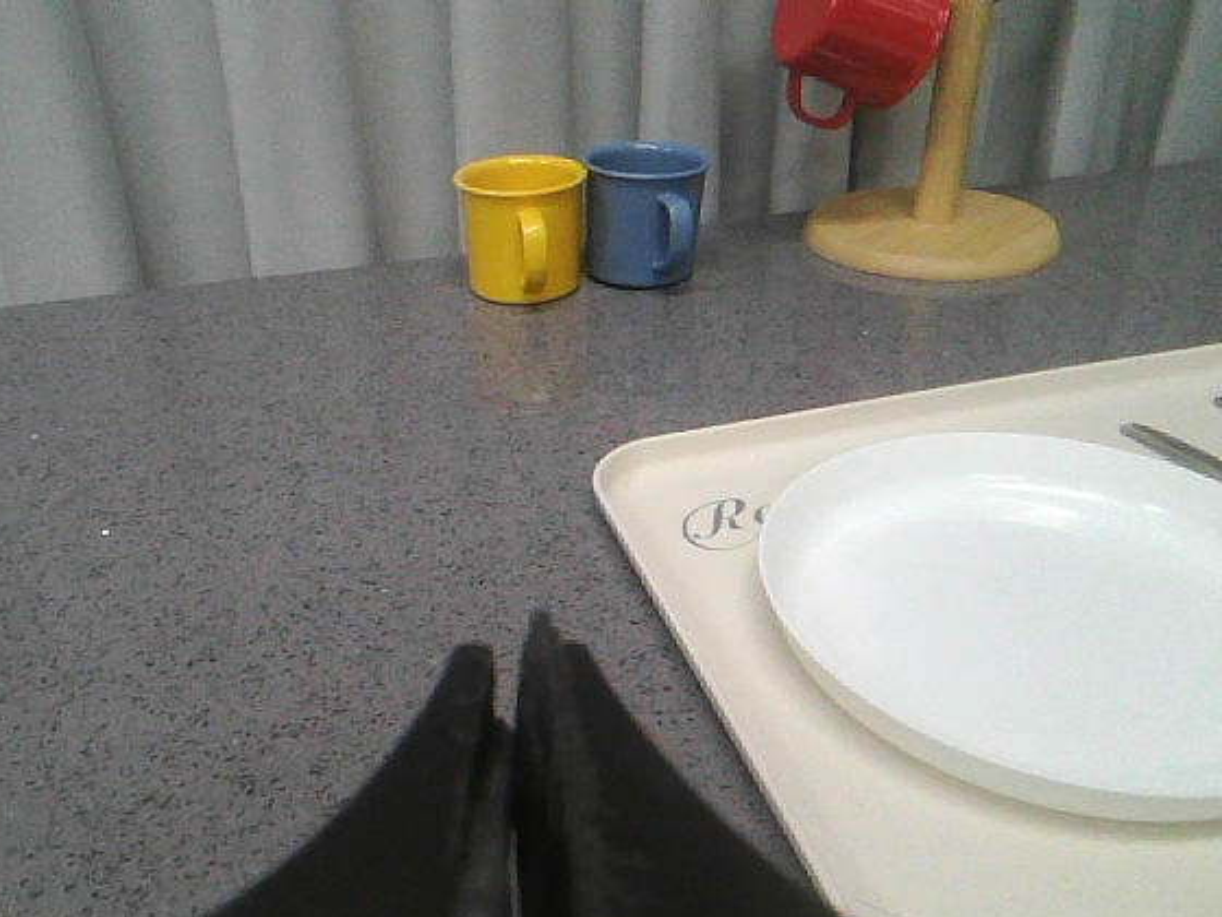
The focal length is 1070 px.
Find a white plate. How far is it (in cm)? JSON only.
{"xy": [1000, 599], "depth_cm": 36.2}
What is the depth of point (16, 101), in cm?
59.3
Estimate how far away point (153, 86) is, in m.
0.62
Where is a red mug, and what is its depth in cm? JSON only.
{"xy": [876, 49], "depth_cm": 57.4}
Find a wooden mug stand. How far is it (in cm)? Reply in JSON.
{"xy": [928, 230], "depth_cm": 66.0}
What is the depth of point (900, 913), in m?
0.26
